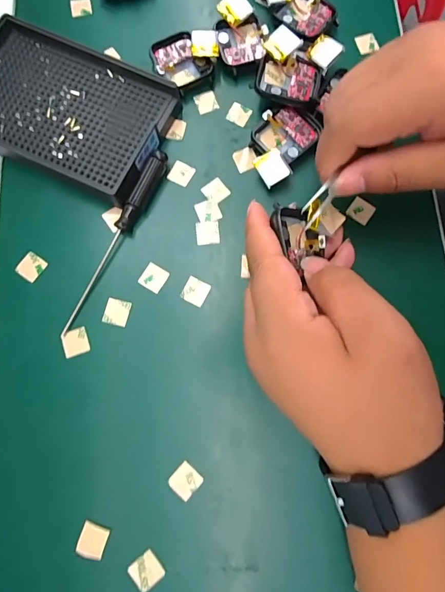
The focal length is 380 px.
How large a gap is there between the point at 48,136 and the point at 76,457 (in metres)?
0.205

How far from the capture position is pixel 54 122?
25.5cm

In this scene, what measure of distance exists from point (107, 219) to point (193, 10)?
0.612 feet

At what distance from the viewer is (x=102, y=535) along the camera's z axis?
0.740 ft

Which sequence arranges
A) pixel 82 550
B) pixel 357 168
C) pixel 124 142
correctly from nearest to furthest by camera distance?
pixel 357 168, pixel 82 550, pixel 124 142

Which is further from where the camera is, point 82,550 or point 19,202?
point 19,202

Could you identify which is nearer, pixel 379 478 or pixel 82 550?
pixel 379 478

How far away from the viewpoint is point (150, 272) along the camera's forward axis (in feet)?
0.822

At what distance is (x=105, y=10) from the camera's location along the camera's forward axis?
0.289m

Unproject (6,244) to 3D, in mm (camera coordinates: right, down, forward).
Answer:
(-141, -34, 254)

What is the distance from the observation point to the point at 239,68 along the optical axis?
10.47 inches

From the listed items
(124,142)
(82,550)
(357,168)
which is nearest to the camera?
(357,168)

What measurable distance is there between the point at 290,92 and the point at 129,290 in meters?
0.173

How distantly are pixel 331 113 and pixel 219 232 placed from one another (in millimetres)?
100

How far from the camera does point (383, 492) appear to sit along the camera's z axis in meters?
0.162

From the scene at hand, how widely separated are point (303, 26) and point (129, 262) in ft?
0.714

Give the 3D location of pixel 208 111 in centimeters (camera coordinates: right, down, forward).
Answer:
(-1.0, -13.5, 26.9)

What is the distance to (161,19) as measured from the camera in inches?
11.34

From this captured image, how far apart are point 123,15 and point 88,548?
0.366 m

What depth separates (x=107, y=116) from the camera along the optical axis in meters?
0.255

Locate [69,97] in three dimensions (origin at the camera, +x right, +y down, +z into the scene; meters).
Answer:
(-0.105, -0.137, 0.258)

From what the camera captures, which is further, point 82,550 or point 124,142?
point 124,142

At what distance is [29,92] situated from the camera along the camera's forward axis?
0.260 meters
